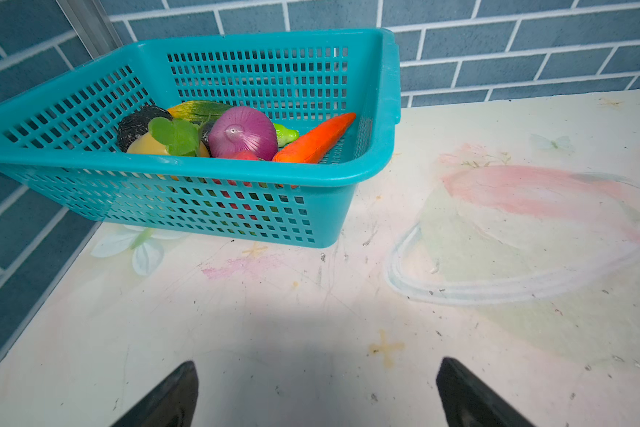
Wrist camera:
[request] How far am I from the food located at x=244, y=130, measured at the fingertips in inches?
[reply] 9.1
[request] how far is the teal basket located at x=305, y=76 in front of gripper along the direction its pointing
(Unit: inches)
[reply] 12.5
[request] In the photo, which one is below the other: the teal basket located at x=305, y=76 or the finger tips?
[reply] the finger tips
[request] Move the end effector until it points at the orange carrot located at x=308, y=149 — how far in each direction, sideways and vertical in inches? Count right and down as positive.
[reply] [-0.3, -1.5]
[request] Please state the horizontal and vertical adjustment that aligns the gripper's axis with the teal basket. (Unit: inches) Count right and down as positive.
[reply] [-0.4, -4.3]
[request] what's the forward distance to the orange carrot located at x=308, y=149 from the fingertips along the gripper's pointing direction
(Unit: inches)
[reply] 8.5
